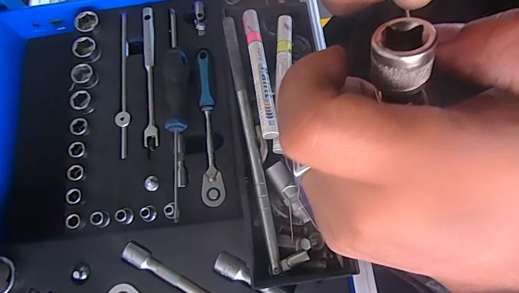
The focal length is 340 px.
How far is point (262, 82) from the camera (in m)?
0.320
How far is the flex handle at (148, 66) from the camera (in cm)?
40.5
